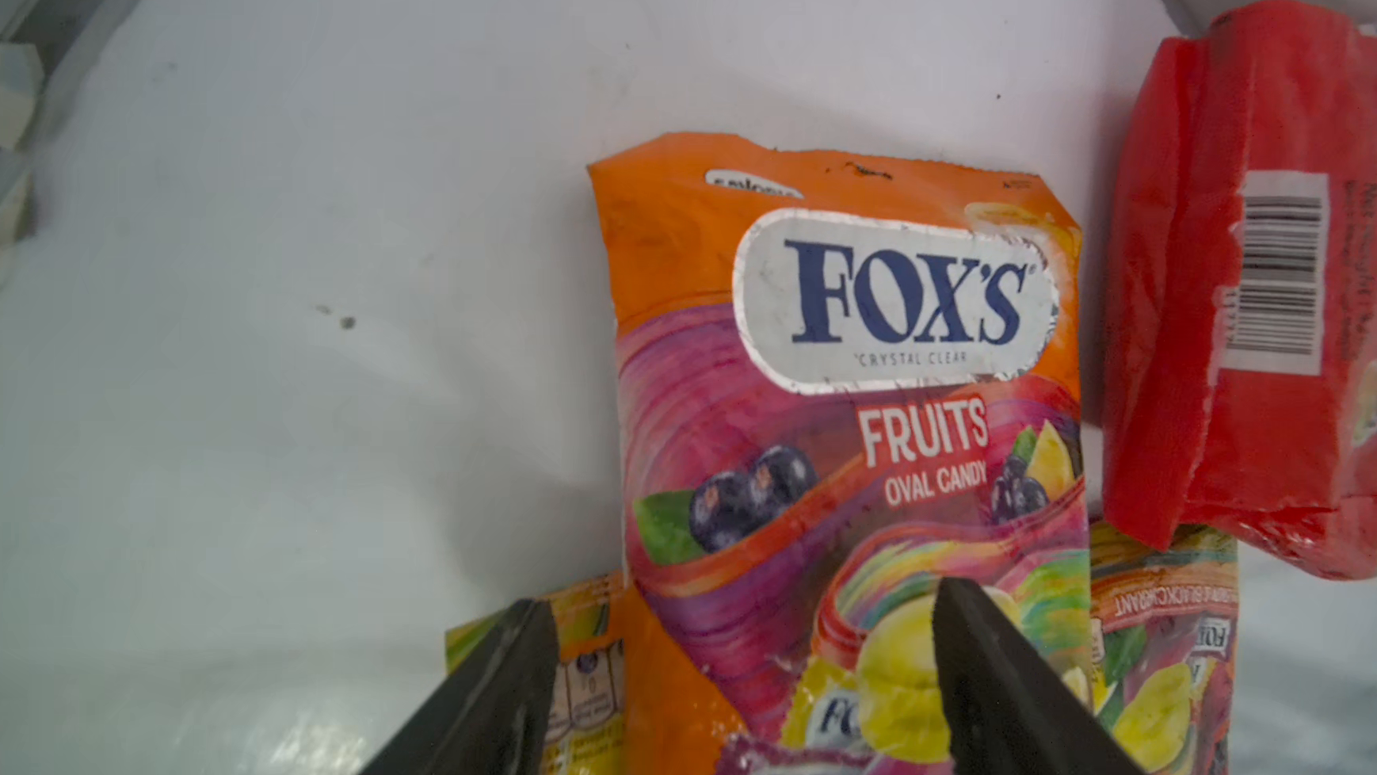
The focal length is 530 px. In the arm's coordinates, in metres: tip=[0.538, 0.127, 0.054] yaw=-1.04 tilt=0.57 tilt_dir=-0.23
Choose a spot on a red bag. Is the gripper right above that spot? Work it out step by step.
Red bag: pixel (1276, 291)
Where the gripper would land: (710, 616)
Error right in the image ≈ 0.146 m
Error up in the image ≈ 0.053 m
Image right, in the arm's axes = (cos(yaw), sin(yaw)) = (cos(-1.04), sin(-1.04)) = (0.506, -0.862)
Image up, in the arm's axes = (-sin(yaw), cos(yaw)) = (0.862, 0.506)
Move = error right × image right + error up × image up = 0.146 × (0.506, -0.862) + 0.053 × (0.862, 0.506) = (0.120, -0.099) m
Target = tip + move = (0.538, 0.127) + (0.120, -0.099) = (0.658, 0.028) m
Length of the move = √(0.120² + (-0.099)²) = 0.156 m
Lined up (within 0.02 m)? 0.156 ≥ 0.02, so no
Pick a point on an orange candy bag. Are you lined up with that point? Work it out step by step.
Orange candy bag: pixel (848, 301)
Where the gripper would land: (710, 616)
Error right in the image ≈ 0.036 m
Error up in the image ≈ 0.052 m
Image right, in the arm's axes = (cos(yaw), sin(yaw)) = (cos(-1.04), sin(-1.04)) = (0.506, -0.862)
Image up, in the arm's axes = (-sin(yaw), cos(yaw)) = (0.862, 0.506)
Move = error right × image right + error up × image up = 0.036 × (0.506, -0.862) + 0.052 × (0.862, 0.506) = (0.063, -0.005) m
Target = tip + move = (0.538, 0.127) + (0.063, -0.005) = (0.601, 0.122) m
Length of the move = √(0.063² + (-0.005)²) = 0.063 m
Lined up (within 0.02 m)? 0.063 ≥ 0.02, so no
